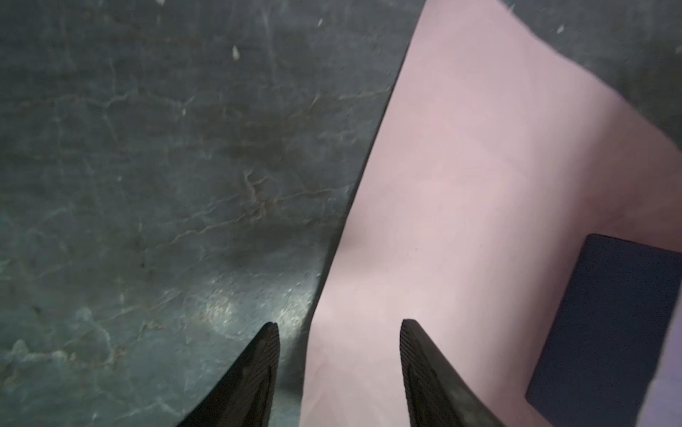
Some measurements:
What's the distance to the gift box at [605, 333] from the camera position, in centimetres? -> 14.8
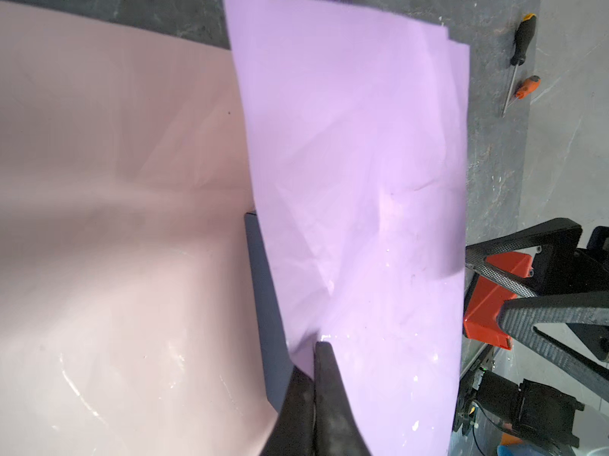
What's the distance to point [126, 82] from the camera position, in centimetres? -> 11.3
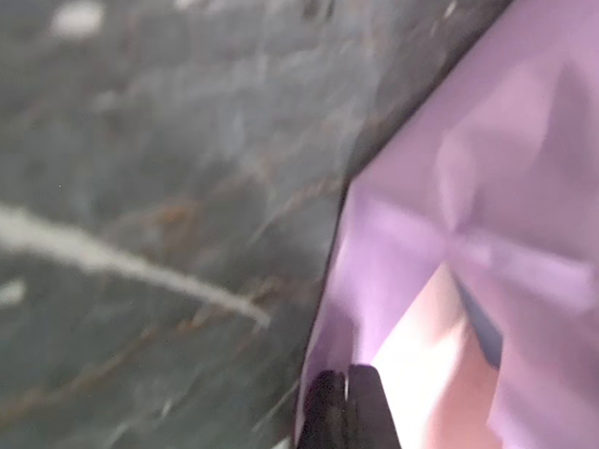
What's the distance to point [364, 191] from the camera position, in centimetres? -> 7.5
